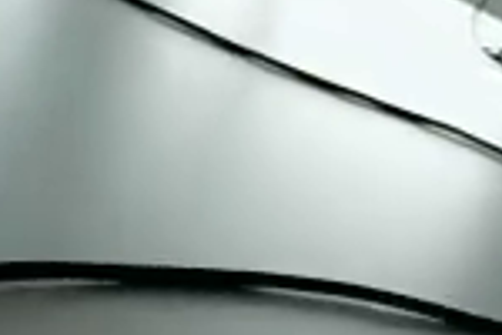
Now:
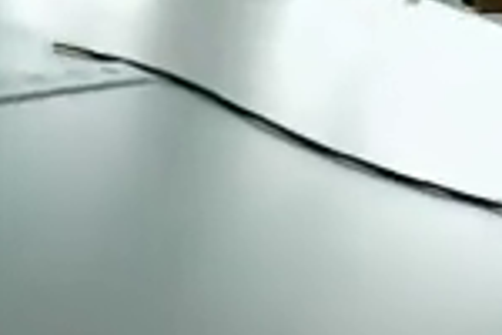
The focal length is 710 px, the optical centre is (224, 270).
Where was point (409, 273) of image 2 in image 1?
[339, 175]
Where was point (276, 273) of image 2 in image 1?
[185, 160]
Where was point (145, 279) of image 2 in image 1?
[28, 154]
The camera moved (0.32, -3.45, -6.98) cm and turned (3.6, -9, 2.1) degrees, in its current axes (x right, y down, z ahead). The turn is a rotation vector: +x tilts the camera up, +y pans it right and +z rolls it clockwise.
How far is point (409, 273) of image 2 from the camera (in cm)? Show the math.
Match in image 1: (339, 175)
Lens distortion: too large to triangulate
Depth by eye ~ 45.5 cm
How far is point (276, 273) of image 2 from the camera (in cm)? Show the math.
Match in image 1: (185, 160)
Lens distortion: small
With the camera's turn undone = (185, 160) rotated by (-3.6, 9, -2.1) degrees = (294, 205)
Disparity in y = 205 - 273 = -68 px
Pixels from centre = 205 - 270 = -65 px
Depth = (focal length * move down - pixels from centre * move ahead) / disparity = (710 * (-3.45) - (-65) * (-6.98)) / (-68) = (-2449.5 - 453.7) / (-68) = -2903.2 / (-68) = 42.7 cm
